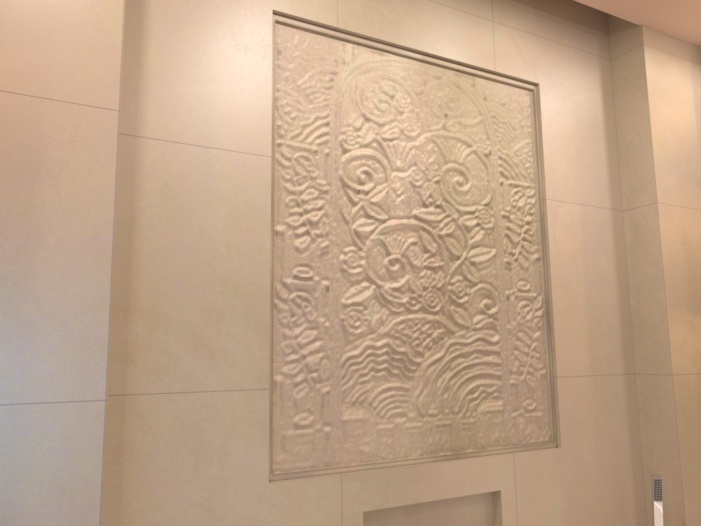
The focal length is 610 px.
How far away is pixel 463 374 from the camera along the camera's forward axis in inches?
77.3

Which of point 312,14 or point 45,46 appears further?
point 312,14

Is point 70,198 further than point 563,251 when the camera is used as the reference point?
No

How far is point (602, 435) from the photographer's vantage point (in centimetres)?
220

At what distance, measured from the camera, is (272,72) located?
176cm

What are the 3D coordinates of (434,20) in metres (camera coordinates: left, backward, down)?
(-0.29, -2.07, -0.83)

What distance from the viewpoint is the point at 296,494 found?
1610 mm

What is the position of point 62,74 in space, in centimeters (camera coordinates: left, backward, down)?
(63, -132, -41)

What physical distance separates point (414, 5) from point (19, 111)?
4.29ft

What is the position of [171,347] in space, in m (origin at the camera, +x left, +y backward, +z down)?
(0.44, -1.50, 0.21)

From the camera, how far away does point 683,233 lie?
235 centimetres

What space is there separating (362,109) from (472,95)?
47 centimetres

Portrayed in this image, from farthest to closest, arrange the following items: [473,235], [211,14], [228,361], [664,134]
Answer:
[664,134] > [473,235] > [211,14] > [228,361]

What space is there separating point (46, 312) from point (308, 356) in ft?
2.31

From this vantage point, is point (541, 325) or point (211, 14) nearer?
point (211, 14)

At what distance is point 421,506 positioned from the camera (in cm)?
184

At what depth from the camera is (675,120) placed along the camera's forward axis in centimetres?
242

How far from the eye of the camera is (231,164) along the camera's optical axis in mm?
1645

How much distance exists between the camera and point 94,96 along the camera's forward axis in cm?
135

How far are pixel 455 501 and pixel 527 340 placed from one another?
0.60 m

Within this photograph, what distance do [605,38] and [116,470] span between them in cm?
240

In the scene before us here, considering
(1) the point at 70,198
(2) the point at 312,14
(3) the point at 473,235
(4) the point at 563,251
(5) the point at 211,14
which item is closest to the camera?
(1) the point at 70,198

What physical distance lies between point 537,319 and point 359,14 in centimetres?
120
